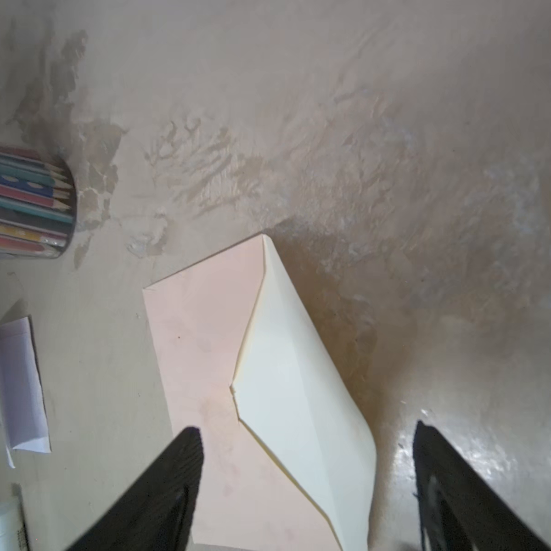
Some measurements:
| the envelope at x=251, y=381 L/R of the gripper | left |
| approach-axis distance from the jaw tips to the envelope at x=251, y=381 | 7.0 cm |
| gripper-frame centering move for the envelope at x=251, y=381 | left 3.1 cm; down 4.4 cm |
